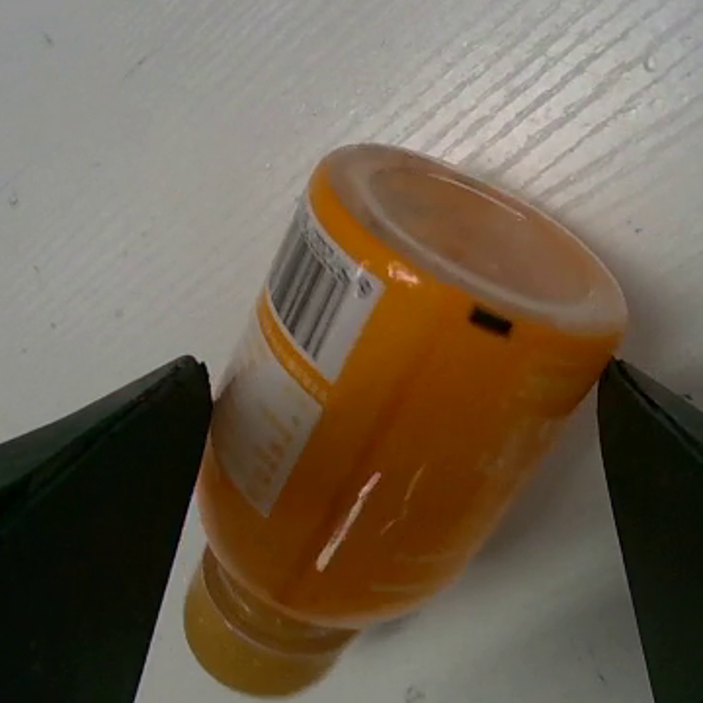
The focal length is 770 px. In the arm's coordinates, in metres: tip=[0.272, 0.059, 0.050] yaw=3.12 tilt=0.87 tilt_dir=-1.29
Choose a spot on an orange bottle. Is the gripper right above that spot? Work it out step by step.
Orange bottle: pixel (432, 323)
Going straight down, the gripper lands at: (403, 379)
Gap right in the image ≈ 0.018 m
Gap up in the image ≈ 0.015 m
Image right, in the arm's axes = (cos(yaw), sin(yaw)) = (cos(3.12), sin(3.12)) = (-1.000, 0.022)
Image up, in the arm's axes = (-sin(yaw), cos(yaw)) = (-0.022, -1.000)
Move = gap right × image right + gap up × image up = 0.018 × (-1.000, 0.022) + 0.015 × (-0.022, -1.000) = (-0.018, -0.015) m
Target = tip + move = (0.272, 0.059) + (-0.018, -0.015) = (0.254, 0.044) m
Distance to move = √((-0.018)² + (-0.015)²) = 0.023 m
Lined up (within 0.02 m)? 0.023 ≥ 0.02, so no
